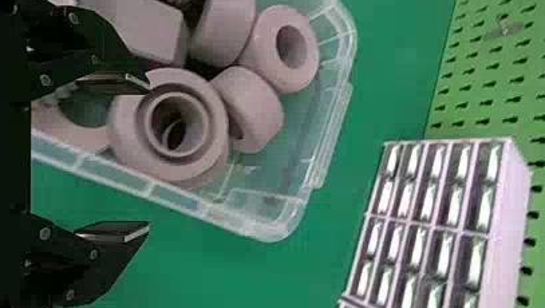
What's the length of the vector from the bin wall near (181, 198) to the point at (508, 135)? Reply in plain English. The direct distance between the bin wall near (181, 198) and the point at (508, 135) works out to 67.1 cm.
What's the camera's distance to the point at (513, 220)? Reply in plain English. From the viewpoint of this photo, the point at (513, 220) is 46.5 cm away.
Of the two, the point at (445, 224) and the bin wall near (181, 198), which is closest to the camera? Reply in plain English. In the comparison between the point at (445, 224) and the bin wall near (181, 198), the closer to the camera is the bin wall near (181, 198).
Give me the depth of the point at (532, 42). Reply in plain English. The camera sees the point at (532, 42) at a depth of 63.7 cm.
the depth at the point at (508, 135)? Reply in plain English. From the lens, the point at (508, 135) is about 59.0 cm away.
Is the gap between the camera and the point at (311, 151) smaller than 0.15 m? no
